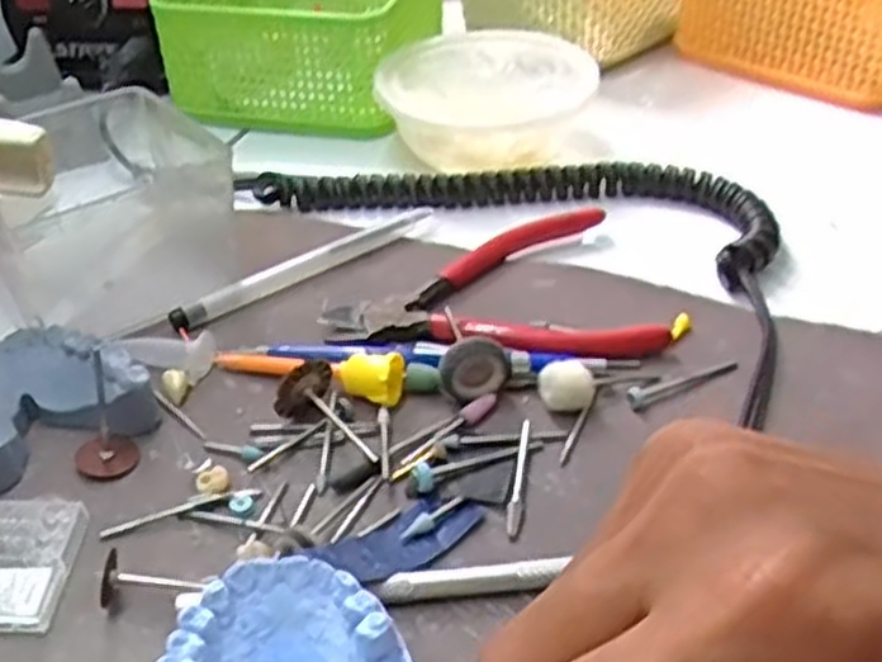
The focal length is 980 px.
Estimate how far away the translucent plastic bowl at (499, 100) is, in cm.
47.9
